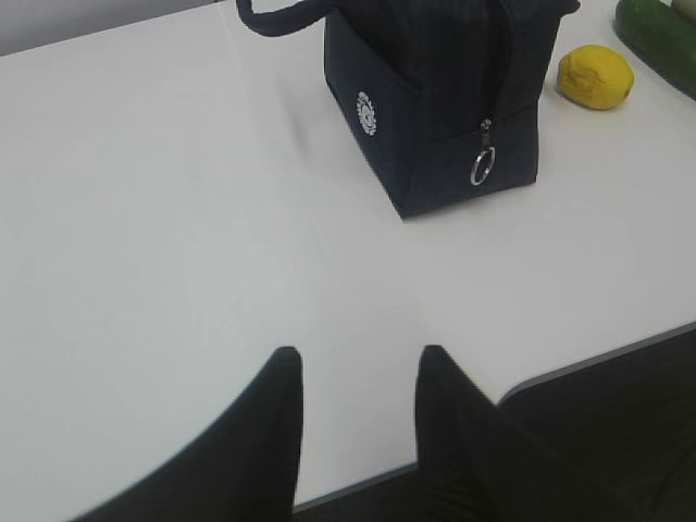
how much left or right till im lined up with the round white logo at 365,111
From here, 1.0 centimeters to the right.
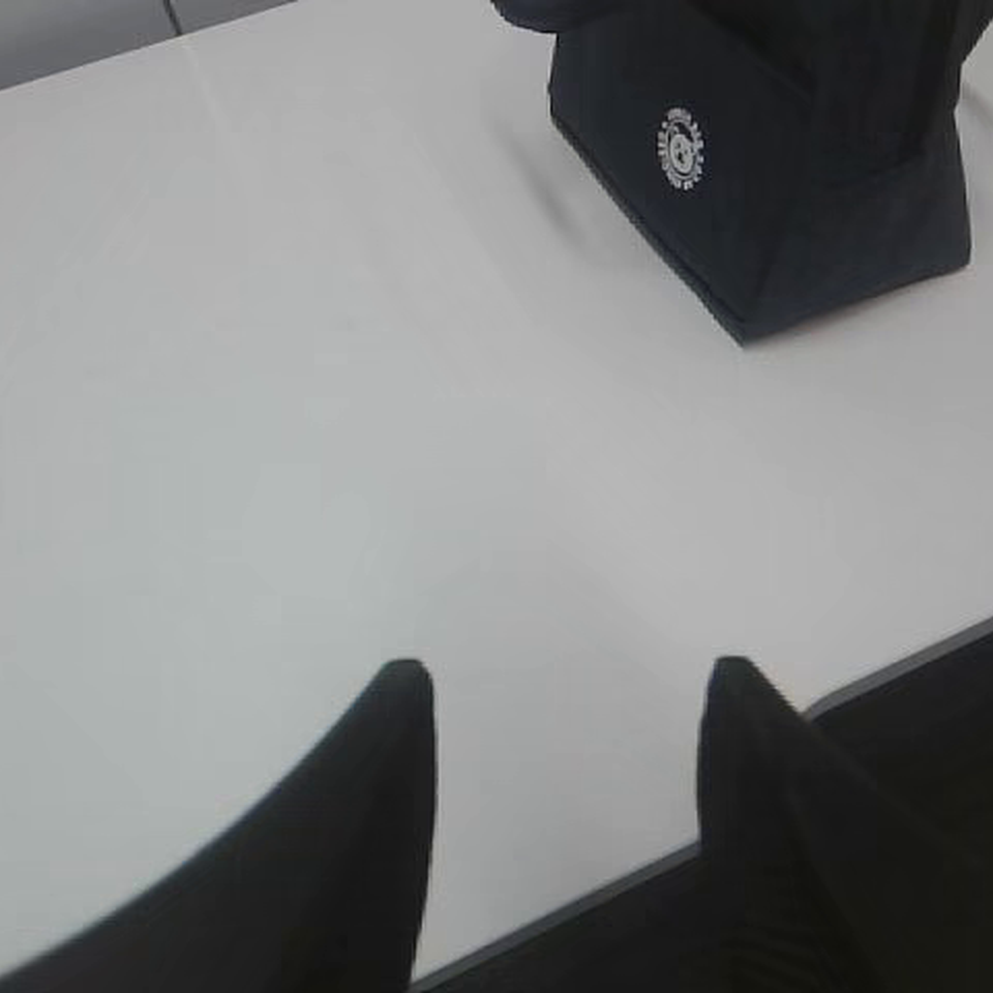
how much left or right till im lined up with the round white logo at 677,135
From here, 5.3 centimeters to the right.
